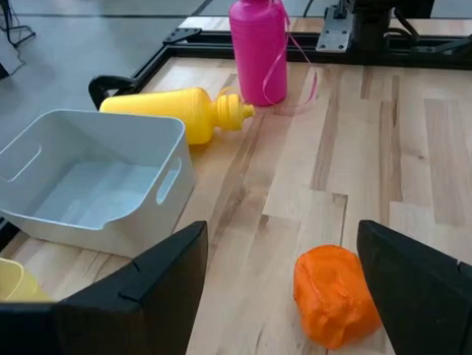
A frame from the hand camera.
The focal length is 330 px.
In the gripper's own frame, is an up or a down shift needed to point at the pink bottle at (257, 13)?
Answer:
Go up.
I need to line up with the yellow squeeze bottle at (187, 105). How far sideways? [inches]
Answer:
Probably 3.7 in left.
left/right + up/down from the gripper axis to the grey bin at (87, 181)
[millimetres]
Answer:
Move 223 mm left and 94 mm down.
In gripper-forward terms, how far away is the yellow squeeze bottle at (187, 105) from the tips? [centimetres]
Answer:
About 31.4 cm along the axis.
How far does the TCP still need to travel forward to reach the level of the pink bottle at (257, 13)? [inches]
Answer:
13.5 in or so.
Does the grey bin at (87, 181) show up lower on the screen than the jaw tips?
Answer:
No.
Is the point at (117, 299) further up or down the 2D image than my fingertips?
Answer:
The point at (117, 299) is further down in the 2D image.
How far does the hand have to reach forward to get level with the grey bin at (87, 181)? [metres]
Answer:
Roughly 0.291 m ahead of the tips.
